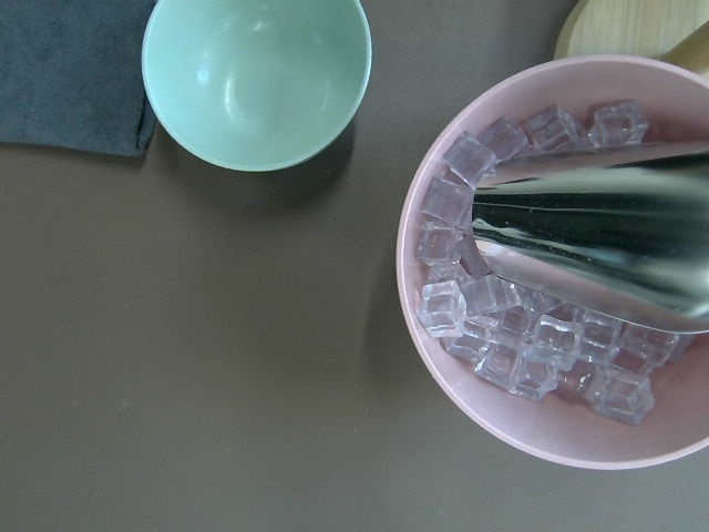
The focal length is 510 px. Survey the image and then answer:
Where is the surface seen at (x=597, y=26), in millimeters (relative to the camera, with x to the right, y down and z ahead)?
(160, -158, 339)

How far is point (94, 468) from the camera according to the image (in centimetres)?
35.4

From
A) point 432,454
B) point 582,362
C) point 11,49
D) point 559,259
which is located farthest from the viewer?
point 11,49

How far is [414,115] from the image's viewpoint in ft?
1.145

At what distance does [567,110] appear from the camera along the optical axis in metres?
0.270

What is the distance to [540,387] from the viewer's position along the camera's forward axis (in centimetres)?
29.5

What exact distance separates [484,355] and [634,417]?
84mm

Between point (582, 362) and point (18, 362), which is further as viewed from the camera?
point (18, 362)

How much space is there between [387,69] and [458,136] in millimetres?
125

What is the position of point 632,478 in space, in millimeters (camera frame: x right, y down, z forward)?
(181, 141, 336)

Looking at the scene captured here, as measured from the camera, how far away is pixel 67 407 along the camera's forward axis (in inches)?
14.00

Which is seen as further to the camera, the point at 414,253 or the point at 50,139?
the point at 50,139

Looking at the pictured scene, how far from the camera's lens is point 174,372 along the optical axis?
0.353m

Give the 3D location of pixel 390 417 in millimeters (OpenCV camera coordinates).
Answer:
(23, 103, 345)

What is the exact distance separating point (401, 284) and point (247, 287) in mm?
140

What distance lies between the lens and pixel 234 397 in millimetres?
350

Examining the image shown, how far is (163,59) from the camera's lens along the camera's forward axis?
0.333 meters

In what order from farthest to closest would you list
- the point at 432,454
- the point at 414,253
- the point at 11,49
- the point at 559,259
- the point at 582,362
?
the point at 11,49, the point at 432,454, the point at 582,362, the point at 414,253, the point at 559,259

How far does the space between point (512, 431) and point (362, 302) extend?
0.427 ft

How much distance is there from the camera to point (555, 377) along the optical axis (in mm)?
292

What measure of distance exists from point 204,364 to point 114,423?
0.076 m

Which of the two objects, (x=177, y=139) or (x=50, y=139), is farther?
(x=50, y=139)

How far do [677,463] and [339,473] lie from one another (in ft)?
0.730
